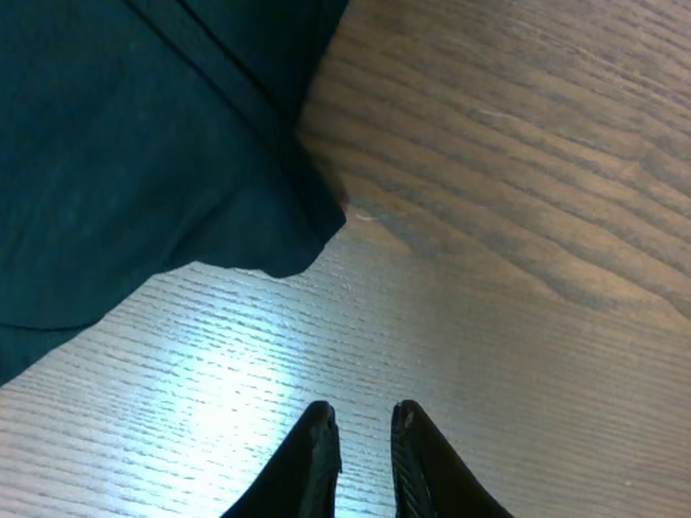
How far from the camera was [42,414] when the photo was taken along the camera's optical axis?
20.8 centimetres

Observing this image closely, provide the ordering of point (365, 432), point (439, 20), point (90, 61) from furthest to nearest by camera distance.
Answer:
1. point (365, 432)
2. point (439, 20)
3. point (90, 61)

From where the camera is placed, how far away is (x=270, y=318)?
0.685 ft

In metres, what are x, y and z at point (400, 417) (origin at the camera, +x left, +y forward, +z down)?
(-0.010, 0.084, 0.029)

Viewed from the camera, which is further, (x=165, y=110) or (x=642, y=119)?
(x=642, y=119)

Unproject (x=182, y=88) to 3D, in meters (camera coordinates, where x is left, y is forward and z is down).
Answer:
(0.060, 0.176, -0.063)

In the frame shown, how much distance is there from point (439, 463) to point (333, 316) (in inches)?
5.77

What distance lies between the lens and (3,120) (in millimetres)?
174

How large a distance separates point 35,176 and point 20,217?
1.6 centimetres

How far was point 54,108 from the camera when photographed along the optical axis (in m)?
0.174

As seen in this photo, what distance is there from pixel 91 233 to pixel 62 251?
13 mm

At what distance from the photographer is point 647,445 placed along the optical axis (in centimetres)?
23.3

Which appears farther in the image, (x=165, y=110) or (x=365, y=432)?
(x=365, y=432)

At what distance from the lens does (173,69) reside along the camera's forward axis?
6.86 inches

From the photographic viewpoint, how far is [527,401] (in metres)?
0.224

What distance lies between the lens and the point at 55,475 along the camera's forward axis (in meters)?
0.213

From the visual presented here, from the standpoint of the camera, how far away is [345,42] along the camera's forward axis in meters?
0.194

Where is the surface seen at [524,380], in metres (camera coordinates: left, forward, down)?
(-0.087, 0.222, 0.059)

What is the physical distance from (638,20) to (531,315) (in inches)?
5.51

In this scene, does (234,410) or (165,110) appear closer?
(165,110)

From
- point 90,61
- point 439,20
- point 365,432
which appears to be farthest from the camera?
point 365,432

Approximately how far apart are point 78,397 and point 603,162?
0.257m

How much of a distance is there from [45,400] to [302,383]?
111mm
